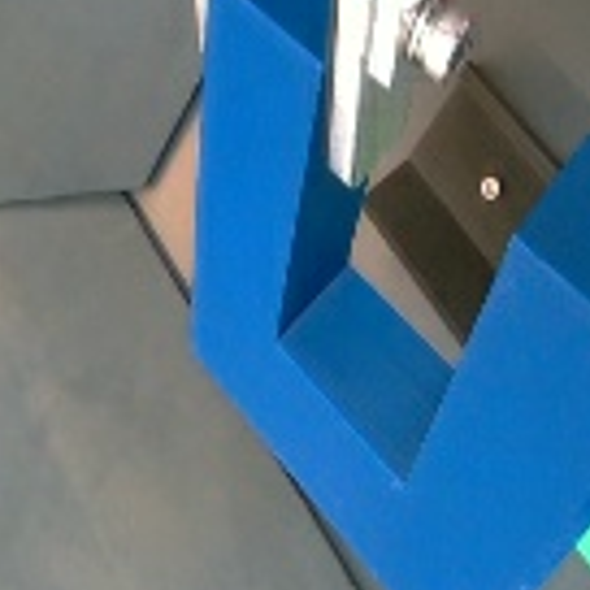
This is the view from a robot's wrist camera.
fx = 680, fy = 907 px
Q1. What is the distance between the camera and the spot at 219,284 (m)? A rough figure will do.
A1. approximately 0.17 m

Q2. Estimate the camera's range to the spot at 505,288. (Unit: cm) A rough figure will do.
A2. approximately 11 cm

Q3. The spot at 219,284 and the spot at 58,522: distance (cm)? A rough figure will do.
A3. approximately 33 cm

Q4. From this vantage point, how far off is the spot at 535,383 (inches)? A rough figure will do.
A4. approximately 5 in

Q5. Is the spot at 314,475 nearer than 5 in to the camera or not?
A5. no

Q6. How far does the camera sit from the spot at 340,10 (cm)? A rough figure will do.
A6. approximately 11 cm

